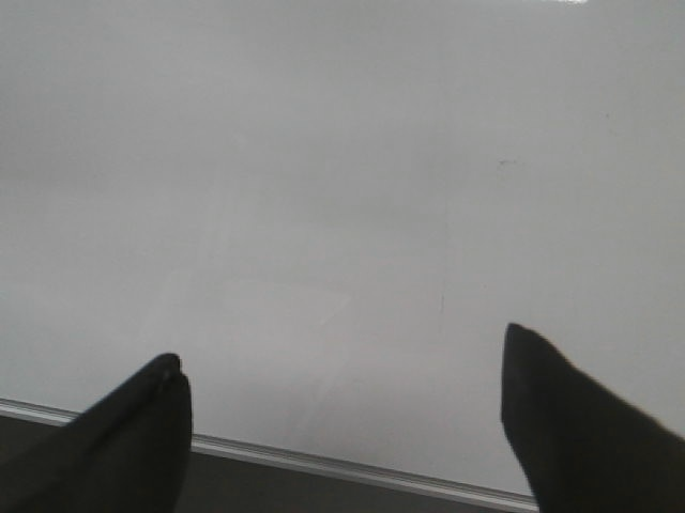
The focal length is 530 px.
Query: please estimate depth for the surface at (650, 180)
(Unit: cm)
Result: 28.3 cm
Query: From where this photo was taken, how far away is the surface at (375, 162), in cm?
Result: 30.3 cm
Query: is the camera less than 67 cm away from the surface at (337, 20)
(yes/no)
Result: Yes
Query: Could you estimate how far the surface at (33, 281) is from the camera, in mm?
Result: 374 mm
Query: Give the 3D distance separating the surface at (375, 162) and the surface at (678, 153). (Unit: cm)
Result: 15.7 cm
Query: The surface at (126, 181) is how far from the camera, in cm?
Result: 33.1 cm
